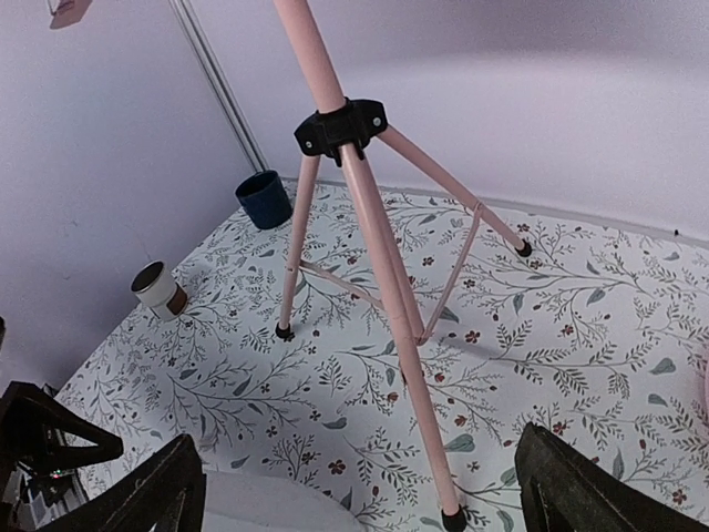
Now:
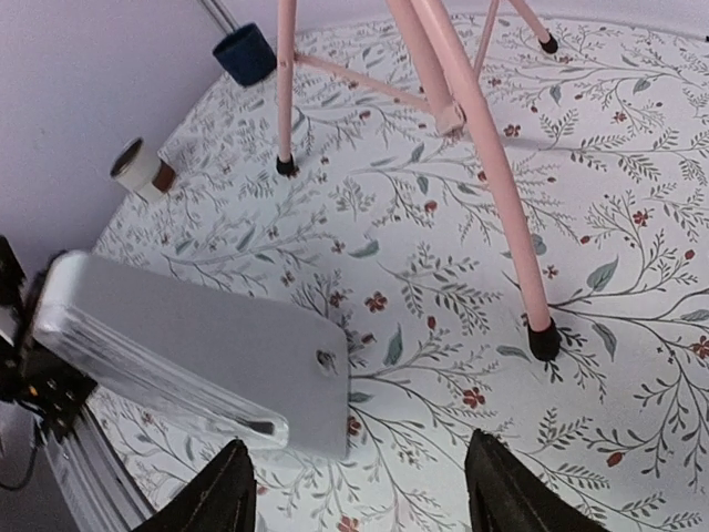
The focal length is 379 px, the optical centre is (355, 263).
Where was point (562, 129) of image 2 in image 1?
[514, 340]
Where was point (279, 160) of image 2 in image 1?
[279, 326]
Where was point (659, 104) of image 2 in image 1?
[607, 317]
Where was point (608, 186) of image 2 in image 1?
[539, 398]
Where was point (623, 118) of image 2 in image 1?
[570, 331]
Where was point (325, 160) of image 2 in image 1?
[316, 332]
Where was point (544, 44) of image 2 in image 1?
[518, 250]
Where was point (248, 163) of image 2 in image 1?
[253, 314]
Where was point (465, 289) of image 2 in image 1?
[405, 470]
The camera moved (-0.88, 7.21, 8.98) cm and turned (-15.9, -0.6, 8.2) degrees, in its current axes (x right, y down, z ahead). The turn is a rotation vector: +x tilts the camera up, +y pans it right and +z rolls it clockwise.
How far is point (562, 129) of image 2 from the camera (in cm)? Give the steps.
In image 1: (514, 340)
Lens distortion: too large to triangulate
Depth by eye ≈ 29.2 cm
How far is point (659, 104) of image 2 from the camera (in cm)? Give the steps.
In image 1: (607, 317)
Lens distortion: too large to triangulate
Depth by eye ≈ 25.6 cm
